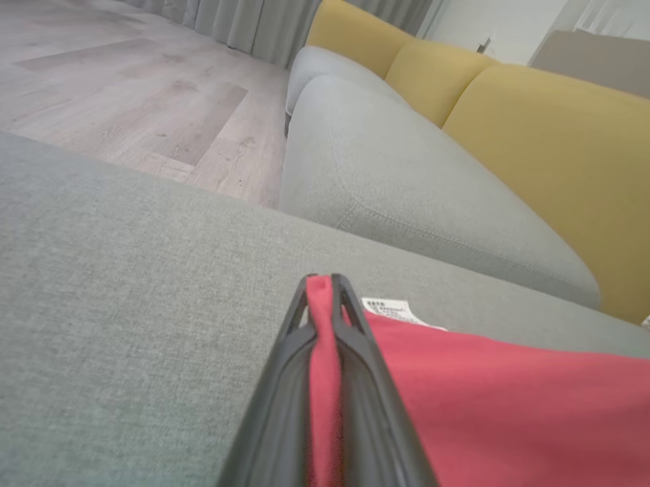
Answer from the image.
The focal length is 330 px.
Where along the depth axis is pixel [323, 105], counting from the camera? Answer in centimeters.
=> 87.7 cm
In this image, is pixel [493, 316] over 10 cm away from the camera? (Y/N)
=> Y
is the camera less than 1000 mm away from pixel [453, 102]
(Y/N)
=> N
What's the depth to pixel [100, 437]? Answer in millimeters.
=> 93 mm
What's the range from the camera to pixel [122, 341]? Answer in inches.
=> 4.7 in
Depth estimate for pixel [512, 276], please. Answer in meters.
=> 0.506 m
